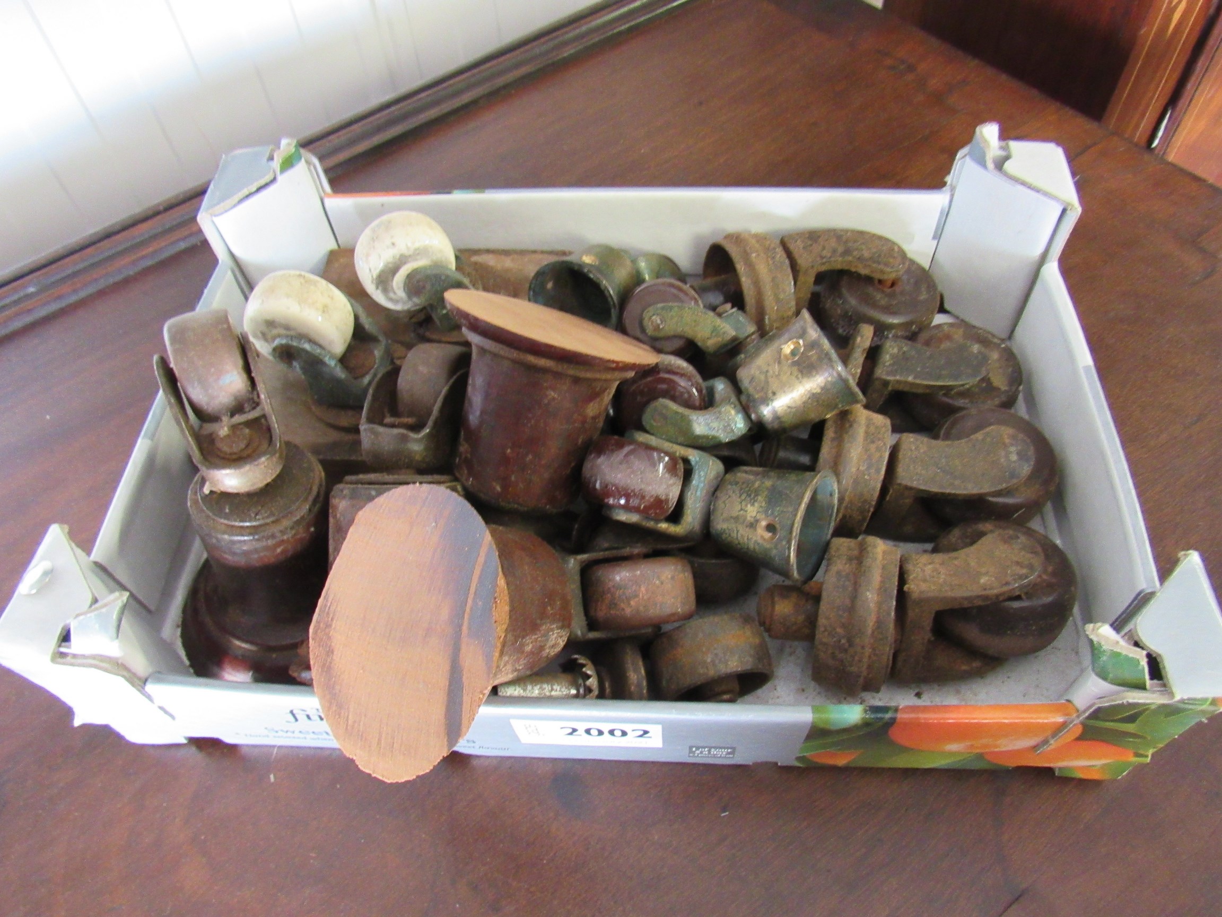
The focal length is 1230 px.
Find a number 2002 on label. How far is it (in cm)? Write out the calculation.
Pixel: (589, 733)
Endpoints: (513, 730), (661, 736)
Span in pixels = √((661 - 513)² + (736 - 730)²) = 148 px
Real span ≈ 4.6 cm
Distance = focal length × real span / span in pixels = 1230 × 4.6 / 148 = 38.2 cm
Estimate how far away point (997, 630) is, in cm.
39.1
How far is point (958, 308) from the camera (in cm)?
51.6
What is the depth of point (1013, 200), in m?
0.469
